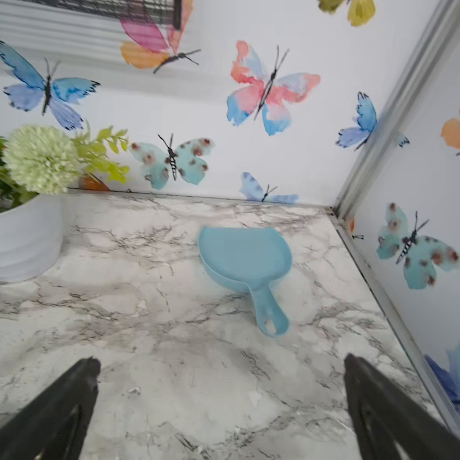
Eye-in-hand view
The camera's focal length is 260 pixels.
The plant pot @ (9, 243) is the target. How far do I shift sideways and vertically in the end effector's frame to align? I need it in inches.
Shift 8.5 in left and 1.8 in down.
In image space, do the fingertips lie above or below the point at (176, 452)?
The fingertips appear above the point at (176, 452) in the image.
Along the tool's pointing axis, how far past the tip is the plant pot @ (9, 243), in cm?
Approx. 17.0 cm.
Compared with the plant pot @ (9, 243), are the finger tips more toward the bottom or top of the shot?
The finger tips are nearer the bottom of the shot than the plant pot @ (9, 243).
